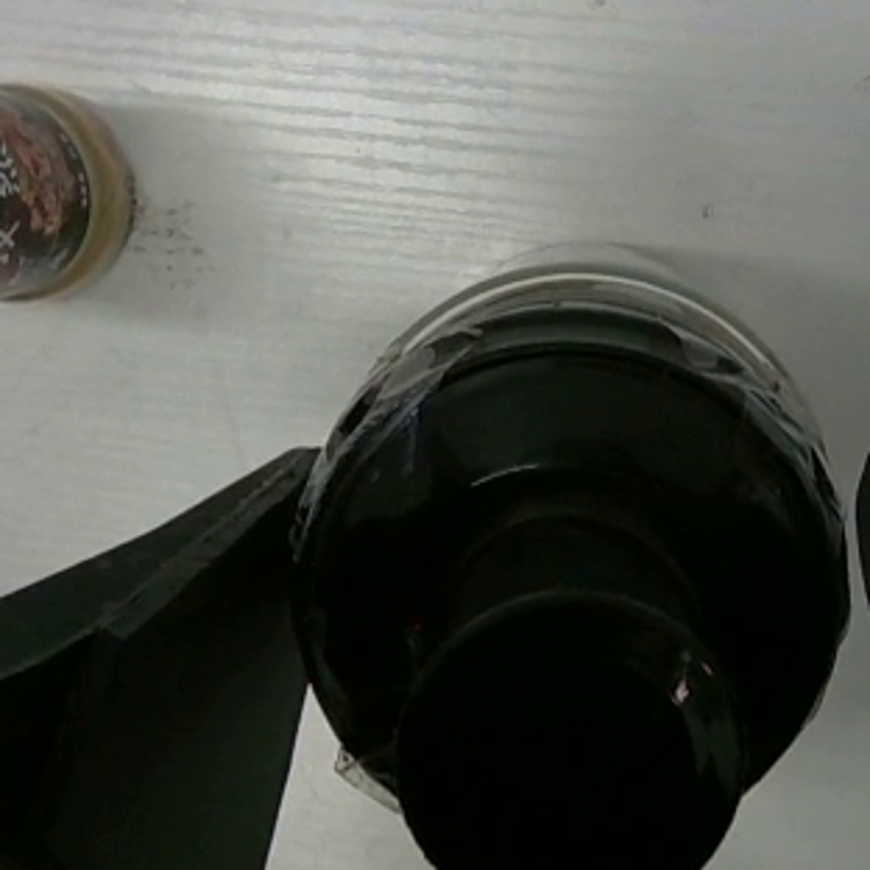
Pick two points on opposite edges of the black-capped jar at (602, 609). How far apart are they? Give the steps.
Real span ≈ 5.6 cm
Opposite edges: (338, 421), (790, 743)
Apparent span = √((790 - 338)² + (743 - 421)²) = 555 px
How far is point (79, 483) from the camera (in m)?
0.215
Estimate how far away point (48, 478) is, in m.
0.215
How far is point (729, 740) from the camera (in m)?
0.081
